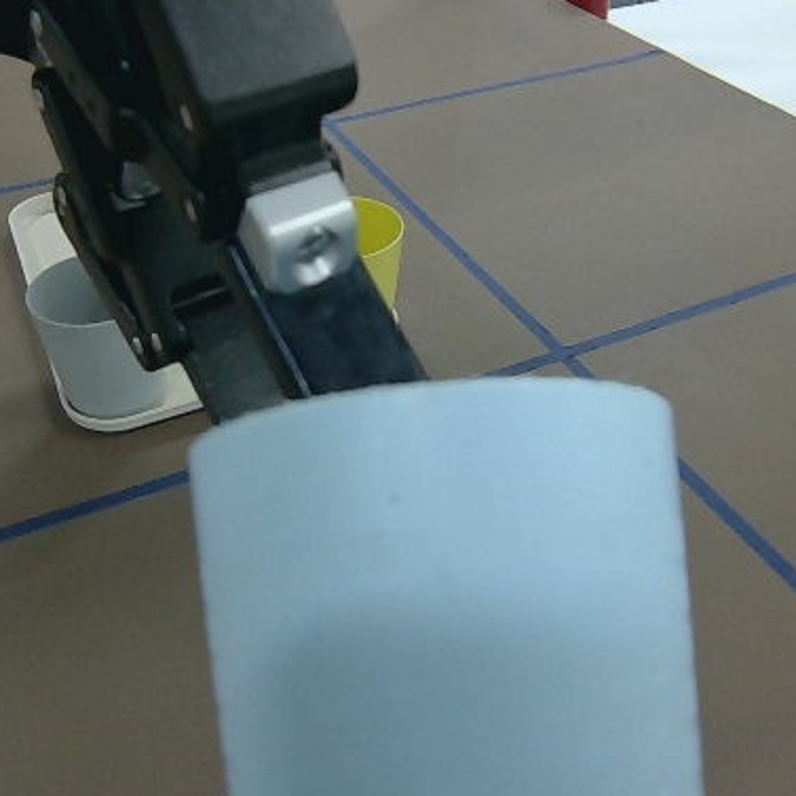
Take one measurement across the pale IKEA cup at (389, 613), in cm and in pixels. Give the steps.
True size ≈ 6.5 cm
Edge pixels: (208, 624), (686, 595)
Apparent size = sqrt((686 - 208)^2 + (624 - 595)^2) = 479 px
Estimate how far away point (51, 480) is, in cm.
55.2
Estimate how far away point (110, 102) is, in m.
0.198
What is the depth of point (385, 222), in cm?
62.9
